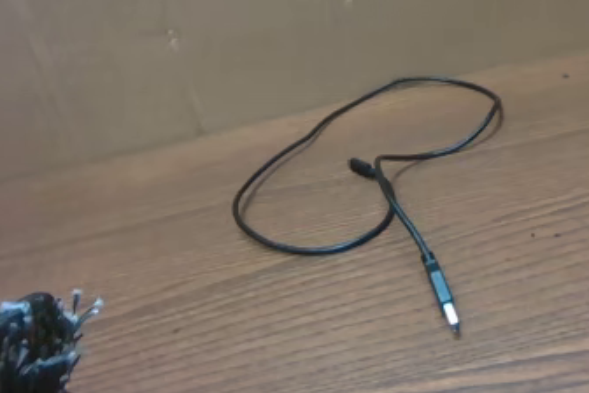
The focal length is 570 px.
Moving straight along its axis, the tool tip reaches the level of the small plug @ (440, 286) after 194 millimetres.
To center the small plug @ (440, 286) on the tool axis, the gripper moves 49 millimetres right and 161 millimetres down.
